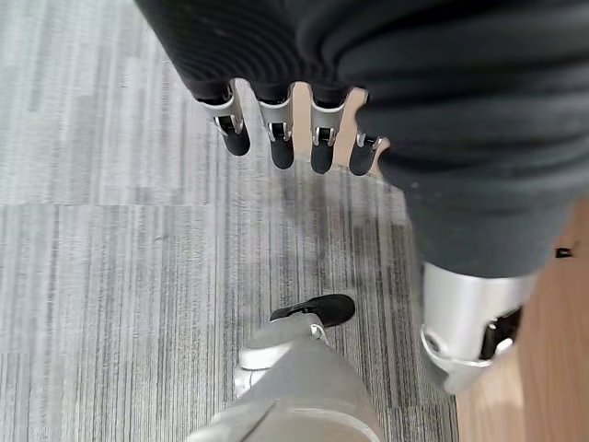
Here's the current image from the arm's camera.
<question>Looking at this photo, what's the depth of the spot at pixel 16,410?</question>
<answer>Estimated at 53.7 centimeters.</answer>
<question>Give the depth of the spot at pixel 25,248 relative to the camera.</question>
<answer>Close to 58.4 centimeters.</answer>
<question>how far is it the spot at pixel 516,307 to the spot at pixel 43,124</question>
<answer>Roughly 87.2 centimeters.</answer>
